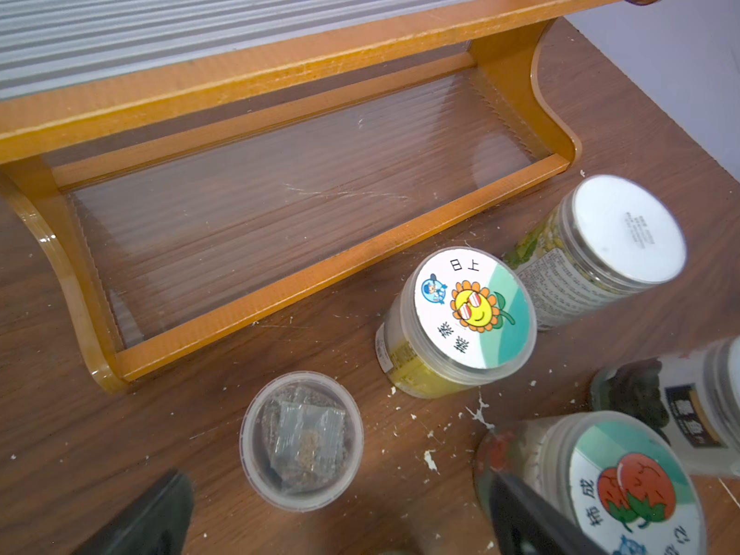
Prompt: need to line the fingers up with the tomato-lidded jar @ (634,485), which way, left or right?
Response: right

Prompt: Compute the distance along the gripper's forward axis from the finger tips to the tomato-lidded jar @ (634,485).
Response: 1.7 inches

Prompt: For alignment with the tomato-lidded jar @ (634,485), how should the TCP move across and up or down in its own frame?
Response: right by 6.3 inches / down by 2.7 inches

